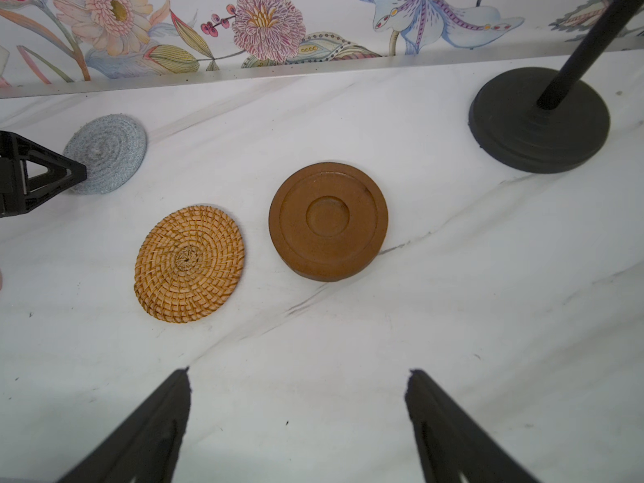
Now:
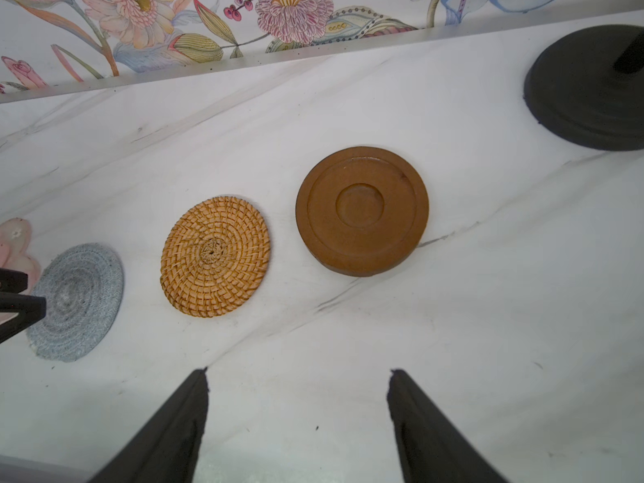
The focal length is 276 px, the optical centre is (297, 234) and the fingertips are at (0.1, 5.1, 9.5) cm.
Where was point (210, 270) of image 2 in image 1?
[186, 277]
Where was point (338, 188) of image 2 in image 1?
[308, 199]
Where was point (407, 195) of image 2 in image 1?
[370, 208]
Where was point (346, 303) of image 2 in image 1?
[315, 306]
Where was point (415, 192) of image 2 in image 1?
[377, 205]
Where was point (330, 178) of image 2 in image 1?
[301, 190]
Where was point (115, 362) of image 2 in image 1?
[85, 370]
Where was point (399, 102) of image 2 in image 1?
[364, 123]
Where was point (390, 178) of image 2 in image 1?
[355, 192]
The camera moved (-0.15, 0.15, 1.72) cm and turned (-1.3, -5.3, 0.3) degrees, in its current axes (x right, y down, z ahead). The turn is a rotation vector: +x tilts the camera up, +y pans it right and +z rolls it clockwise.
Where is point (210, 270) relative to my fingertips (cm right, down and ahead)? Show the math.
In image 1: (186, 277)
Lens distortion: small
Corrected for the turn = (186, 277) rotated by (1.3, 5.3, -0.3) degrees = (215, 270)
Shift in x = 215 − 210 = 5 px, too small to triangulate
Depth ≈ 24.5 cm
Right of the camera = (x − centre x) × depth ÷ focal length = (210 − 297) × 24.5 ÷ 276 = -7.7 cm
Down from the camera = (y − centre y) × depth ÷ focal length = (270 − 234) × 24.5 ÷ 276 = 3.2 cm
Offset = (right, down, depth) − fingertips = (-7.7, 3.2, 24.5) − (0.1, 5.1, 9.5) = (-7.8, -1.9, 15.0) cm
Is that point where the fingertips would close? no
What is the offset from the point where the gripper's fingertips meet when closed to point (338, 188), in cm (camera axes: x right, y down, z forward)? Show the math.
In image 1: (308, 199)
Lens distortion: small
Corrected for the turn = (308, 199) rotated by (1.3, 5.3, -0.3) degrees = (334, 192)
Shift in x = 334 − 338 = -4 px, too small to triangulate
Depth ≈ 24.5 cm
Right of the camera ≈ 3.6 cm
Down from the camera ≈ -3.8 cm
Offset = (right, down, depth) − fingertips = (3.6, -3.8, 24.5) − (0.1, 5.1, 9.5) = (3.5, -8.9, 15.0) cm
Is that point where the fingertips would close? no
